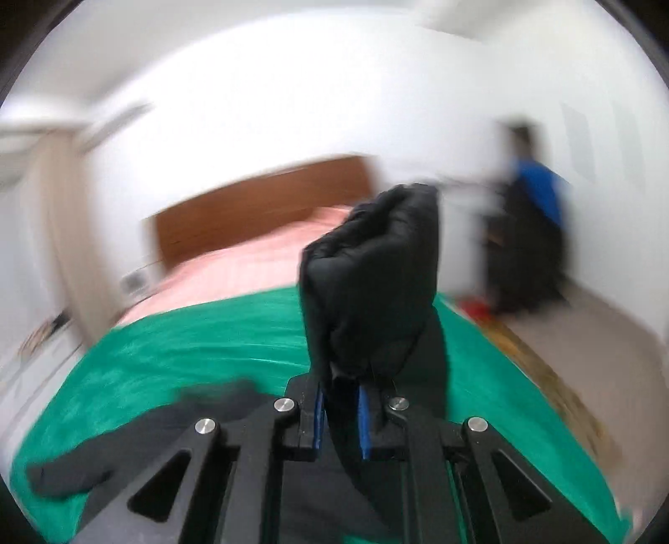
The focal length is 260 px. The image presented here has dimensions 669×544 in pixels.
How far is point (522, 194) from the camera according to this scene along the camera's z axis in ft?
3.574

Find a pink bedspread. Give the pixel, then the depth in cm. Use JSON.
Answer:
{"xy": [251, 268], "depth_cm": 142.1}

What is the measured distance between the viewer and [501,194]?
3.909 ft

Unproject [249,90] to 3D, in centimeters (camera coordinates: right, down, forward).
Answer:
(-69.3, -156.1, 153.3)

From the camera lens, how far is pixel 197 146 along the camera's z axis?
1.667 metres

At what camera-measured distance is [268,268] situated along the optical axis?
138.9cm

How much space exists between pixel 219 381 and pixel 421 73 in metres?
2.461

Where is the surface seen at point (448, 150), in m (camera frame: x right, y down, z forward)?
(0.941, -1.135, 1.805)

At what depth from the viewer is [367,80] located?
1552 millimetres

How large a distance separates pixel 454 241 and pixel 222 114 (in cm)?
203.2

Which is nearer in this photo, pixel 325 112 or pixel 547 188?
pixel 547 188

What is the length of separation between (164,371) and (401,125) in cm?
215.1

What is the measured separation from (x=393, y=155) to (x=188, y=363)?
192.1cm

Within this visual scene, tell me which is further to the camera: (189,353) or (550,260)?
(550,260)

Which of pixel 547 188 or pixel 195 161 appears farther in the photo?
pixel 195 161

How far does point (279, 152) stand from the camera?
1.741 meters

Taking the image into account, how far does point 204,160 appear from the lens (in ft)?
5.622

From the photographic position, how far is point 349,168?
173.1 centimetres
